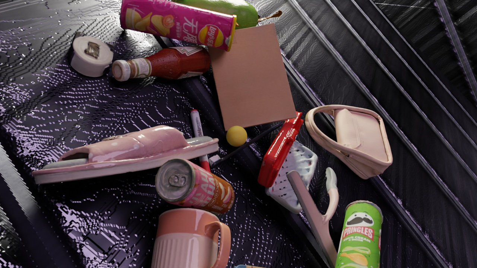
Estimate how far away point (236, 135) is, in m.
0.637
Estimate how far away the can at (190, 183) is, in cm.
48.2
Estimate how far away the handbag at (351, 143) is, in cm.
90.2
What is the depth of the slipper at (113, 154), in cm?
47.3
